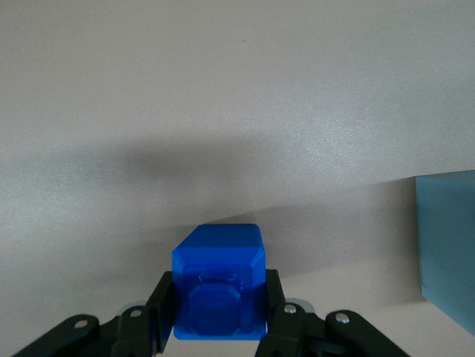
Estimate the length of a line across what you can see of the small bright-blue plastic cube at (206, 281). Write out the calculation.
True size ≈ 4.3 cm
Endpoints: (173, 281), (265, 281)
Apparent size = 265 − 173 = 92 px
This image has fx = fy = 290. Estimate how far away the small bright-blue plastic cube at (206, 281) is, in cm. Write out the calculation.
Depth = focal length × true size / apparent size = 290 × 4.3 / 92 = 13.6 cm
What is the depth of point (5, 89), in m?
0.203
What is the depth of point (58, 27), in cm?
20.0
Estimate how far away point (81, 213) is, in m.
0.206
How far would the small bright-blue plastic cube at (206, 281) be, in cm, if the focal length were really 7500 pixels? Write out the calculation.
Depth = focal length × true size / apparent size = 7500 × 4.3 / 92 = 350.5 cm
